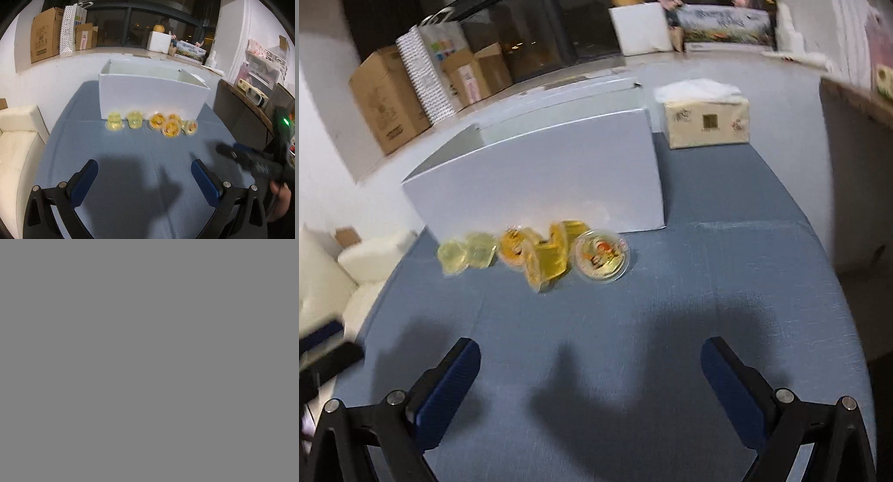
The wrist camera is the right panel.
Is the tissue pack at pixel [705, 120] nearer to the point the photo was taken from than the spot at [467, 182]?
no
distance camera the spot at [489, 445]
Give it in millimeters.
roughly 135 mm
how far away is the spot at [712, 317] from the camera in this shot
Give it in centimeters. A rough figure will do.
roughly 17 cm
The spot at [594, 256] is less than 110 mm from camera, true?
no
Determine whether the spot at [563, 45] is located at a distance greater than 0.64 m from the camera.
yes
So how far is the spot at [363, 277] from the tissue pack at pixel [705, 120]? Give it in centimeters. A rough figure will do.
roughly 137 cm
